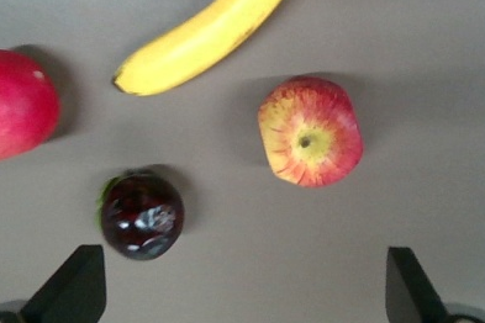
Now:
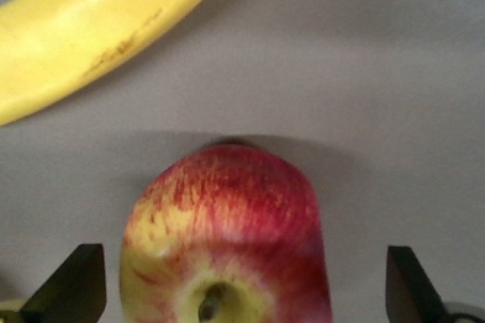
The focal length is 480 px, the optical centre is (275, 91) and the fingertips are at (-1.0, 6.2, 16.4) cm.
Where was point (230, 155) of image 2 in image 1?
[302, 79]
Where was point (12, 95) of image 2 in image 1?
[198, 62]
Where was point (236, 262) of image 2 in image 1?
[315, 118]
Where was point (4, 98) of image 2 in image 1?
[193, 64]
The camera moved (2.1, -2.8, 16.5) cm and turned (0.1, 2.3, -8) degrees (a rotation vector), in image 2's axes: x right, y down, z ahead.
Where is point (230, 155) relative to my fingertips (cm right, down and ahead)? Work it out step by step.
Match in image 1: (302, 79)
Lens distortion: small
Corrected for the turn = (302, 79) rotated by (-0.1, -2.3, 8) degrees = (284, 82)
Disparity in y = 82 - 155 = -73 px
Pixels from centre = 82 - 91 = -9 px
Depth = (focal length × move down - pixels from centre × move ahead) / disparity = (480 × (-2.8) - (-9) × 16.5) / (-73) = (-1344 - (-148.5)) / (-73) = -1195.5 / (-73) = 16.4 cm
Right of the camera = (x - centre x) × depth / focal length = (230 - 275) × 16.4 / 480 = -1.5 cm
Down from the camera = (y - centre y) × depth / focal length = (155 - 91) × 16.4 / 480 = 2.2 cm
Offset = (right, down, depth) - fingertips = (-1.5, 2.2, 16.4) - (-1.0, 6.2, 16.4) = (-0.5, -4.0, 0.0) cm
Would the fingertips close on that exact spot? no
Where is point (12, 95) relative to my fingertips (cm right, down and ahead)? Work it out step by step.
Match in image 1: (198, 62)
Lens distortion: small
Corrected for the turn = (198, 62) rotated by (-0.1, -2.3, 8) degrees = (183, 51)
Disparity in x = 183 - 12 = 171 px
Pixels from centre = 183 - 275 = -92 px
Depth = (focal length × move right - pixels from centre × move ahead) / disparity = (480 × 2.1 - (-92) × 16.5) / 171 = (1008 - (-1518)) / 171 = 2526 / 171 = 14.8 cm
Right of the camera = (x - centre x) × depth / focal length = (12 - 275) × 14.8 / 480 = -8.1 cm
Down from the camera = (y - centre y) × depth / focal length = (95 - 91) × 14.8 / 480 = 0.1 cm
Offset = (right, down, depth) - fingertips = (-8.1, 0.1, 14.8) - (-1.0, 6.2, 16.4) = (-7.1, -6.1, -1.6) cm
Would the fingertips close on that exact spot? no
